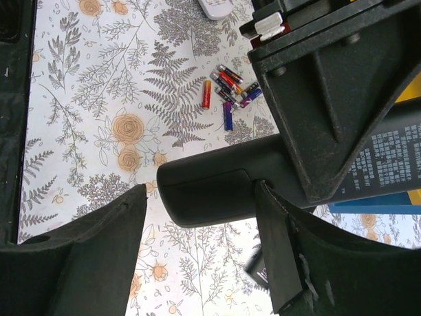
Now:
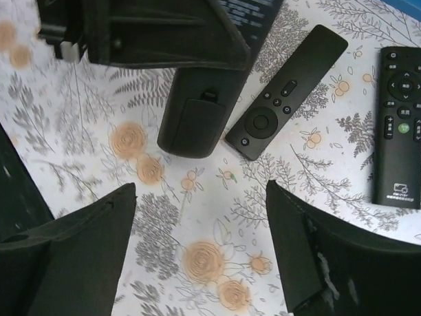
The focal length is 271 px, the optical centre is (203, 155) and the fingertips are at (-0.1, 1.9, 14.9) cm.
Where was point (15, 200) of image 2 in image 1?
out of view
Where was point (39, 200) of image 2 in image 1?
[21, 117]
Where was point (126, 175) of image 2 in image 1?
[110, 151]
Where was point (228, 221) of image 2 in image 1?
[158, 230]
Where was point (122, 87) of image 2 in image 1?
[149, 91]
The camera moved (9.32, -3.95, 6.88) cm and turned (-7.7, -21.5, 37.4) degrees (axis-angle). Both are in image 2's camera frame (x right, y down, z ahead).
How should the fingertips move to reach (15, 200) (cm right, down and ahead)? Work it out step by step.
Same point in image 1: out of view, so can't triangulate
Depth ≈ 30.1 cm
Right of the camera ≈ -21.1 cm
Down from the camera ≈ 5.1 cm
From the fingertips = (right, down, depth) − fingertips = (-21.1, 5.1, 30.1) − (-0.1, 1.9, 14.9) = (-21.0, 3.2, 15.2) cm
If I closed now, would that point be between the fingertips? no
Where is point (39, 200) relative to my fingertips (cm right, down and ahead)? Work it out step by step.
Same point in image 1: (21, 117)
Lens distortion: small
With the camera's turn undone = (21, 117) rotated by (7.7, 21.5, -37.4) degrees = (139, 162)
Parallax in x = 139 − 39 = 100 px
Pixels from centre = 139 − 203 = -64 px
Depth = (focal length × move right − pixels from centre × move ahead) / parallax = (271 × 9.32 − (-64) × 6.88) / 100 = (2525.72 − (-440.32)) / 100 = 2966.04 / 100 = 29.7 cm
Right of the camera = (x − centre x) × depth / focal length = (39 − 203) × 29.7 / 271 = -18.0 cm
Down from the camera = (y − centre y) × depth / focal length = (200 − 155) × 29.7 / 271 = 4.9 cm
From the fingertips = (right, down, depth) − fingertips = (-18.0, 4.9, 29.7) − (-0.1, 1.9, 14.9) = (-17.9, 3.0, 14.8) cm
If I closed now, would that point be between the fingertips? no
